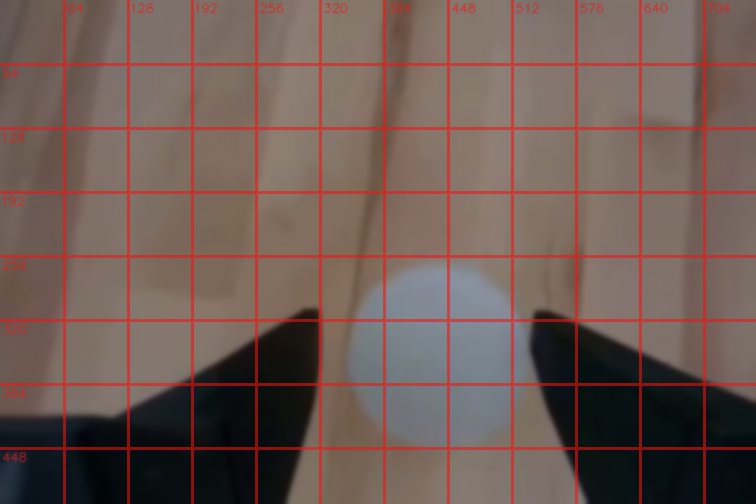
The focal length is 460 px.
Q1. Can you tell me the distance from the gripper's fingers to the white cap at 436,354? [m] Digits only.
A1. 0.014

